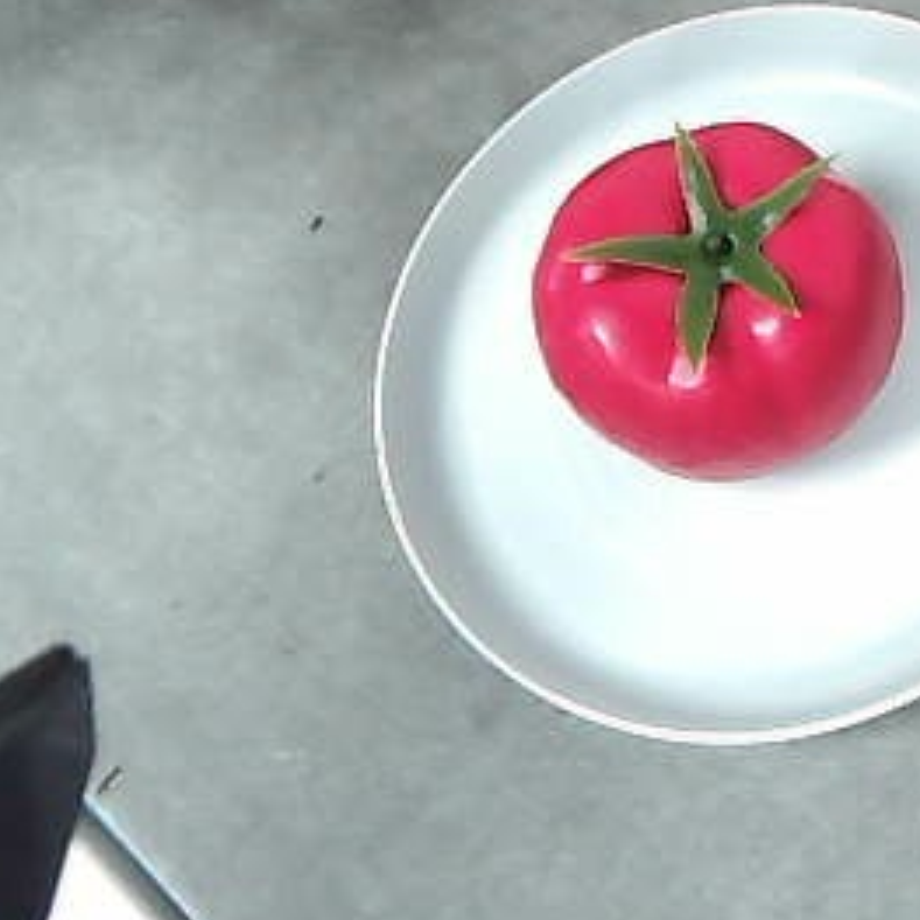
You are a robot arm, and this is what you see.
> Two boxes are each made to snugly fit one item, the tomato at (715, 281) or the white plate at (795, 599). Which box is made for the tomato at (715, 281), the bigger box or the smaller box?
the smaller box
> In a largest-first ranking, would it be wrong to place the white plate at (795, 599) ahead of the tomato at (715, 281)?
no
